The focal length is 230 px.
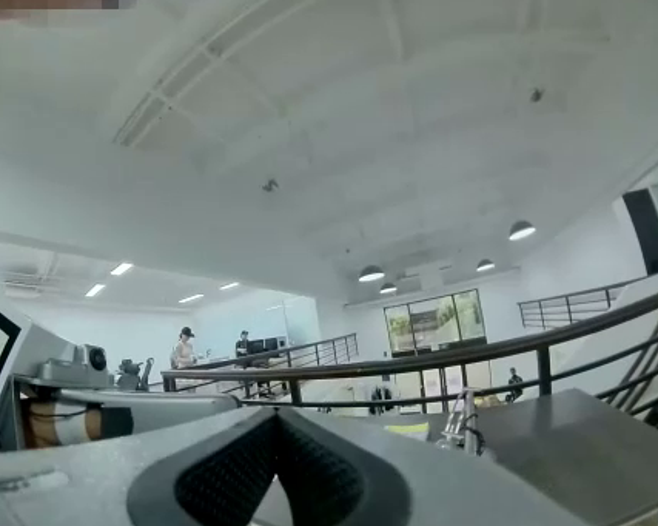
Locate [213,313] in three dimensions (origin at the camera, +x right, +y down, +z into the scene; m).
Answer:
(-3.365, 1.477, 6.115)

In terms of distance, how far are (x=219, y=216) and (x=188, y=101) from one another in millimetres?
1592

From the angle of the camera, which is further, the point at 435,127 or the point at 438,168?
the point at 438,168

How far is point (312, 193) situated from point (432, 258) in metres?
4.510

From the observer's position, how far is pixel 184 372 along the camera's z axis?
1.677 metres

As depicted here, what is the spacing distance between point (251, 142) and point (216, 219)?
3.817ft

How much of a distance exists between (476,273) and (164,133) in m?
8.260

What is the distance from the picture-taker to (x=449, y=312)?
23.259 ft

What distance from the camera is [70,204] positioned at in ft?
4.191

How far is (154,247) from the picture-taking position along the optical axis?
2.122 m

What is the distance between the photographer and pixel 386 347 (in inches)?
274.86

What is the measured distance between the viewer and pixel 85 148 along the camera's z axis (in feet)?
4.624

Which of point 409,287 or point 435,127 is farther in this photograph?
point 409,287

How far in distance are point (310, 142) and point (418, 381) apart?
830.7cm

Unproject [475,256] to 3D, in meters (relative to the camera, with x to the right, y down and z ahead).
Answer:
(4.526, -0.256, 6.893)

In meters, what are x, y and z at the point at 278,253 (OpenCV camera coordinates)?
(-0.958, -0.186, 4.346)

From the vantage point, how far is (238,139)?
8.556 feet

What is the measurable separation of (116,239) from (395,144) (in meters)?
3.775

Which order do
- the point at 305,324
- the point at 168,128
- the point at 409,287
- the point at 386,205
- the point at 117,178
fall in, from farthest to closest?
the point at 409,287, the point at 305,324, the point at 386,205, the point at 168,128, the point at 117,178

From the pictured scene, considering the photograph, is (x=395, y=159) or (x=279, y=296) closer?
(x=395, y=159)

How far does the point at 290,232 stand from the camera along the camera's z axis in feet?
15.690

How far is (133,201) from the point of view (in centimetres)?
190.5

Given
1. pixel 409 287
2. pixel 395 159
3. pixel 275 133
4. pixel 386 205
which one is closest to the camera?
pixel 275 133
